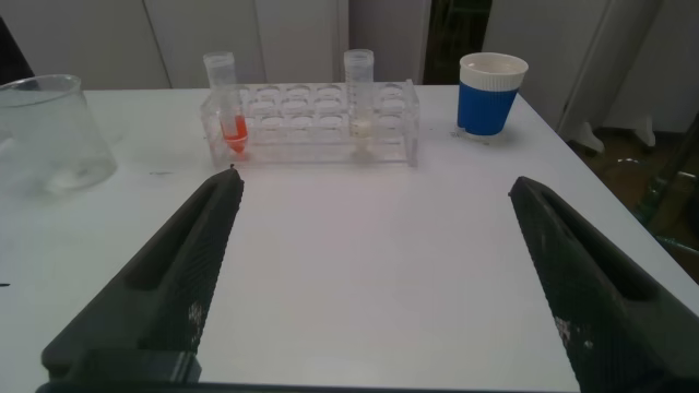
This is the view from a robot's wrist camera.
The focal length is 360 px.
| the white tube at x=358, y=98 distance from lens (m) | 0.377 |
| estimated 3D distance, the point at x=436, y=254 to the white tube at x=358, y=98 (m) | 0.182 |
| the point at x=593, y=47 ↔ the point at x=557, y=162 distance (m) | 1.287 |
| the point at x=398, y=300 depth from viewpoint (m) | 0.271 |
| the point at x=557, y=162-to-point at x=593, y=47 depth gap (m) | 0.933 |
| depth at the point at x=436, y=254 (m) | 0.306 |
| the point at x=426, y=120 distance from lens (m) | 0.504 |
